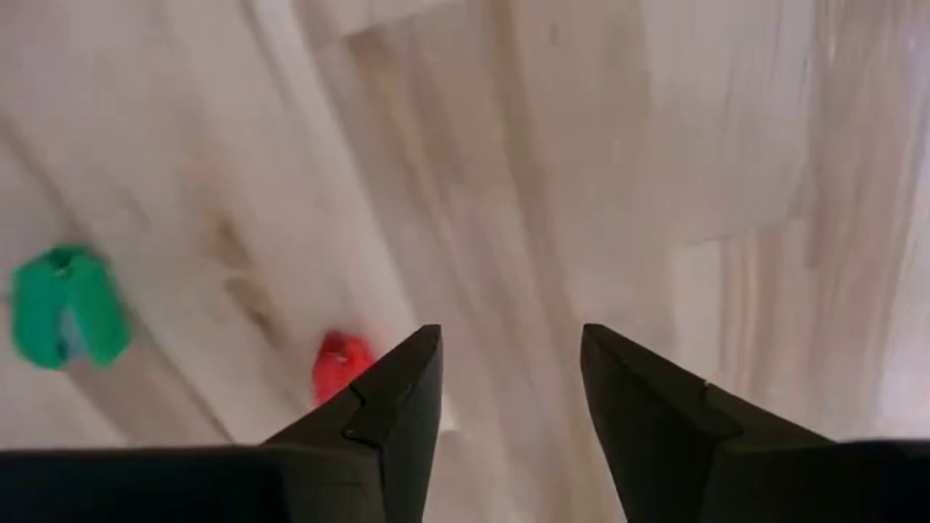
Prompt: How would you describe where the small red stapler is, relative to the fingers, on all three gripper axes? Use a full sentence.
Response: I can touch the small red stapler with my fingertips by moving 5.7 cm to the left, 3.3 cm down and 4.1 cm forward.

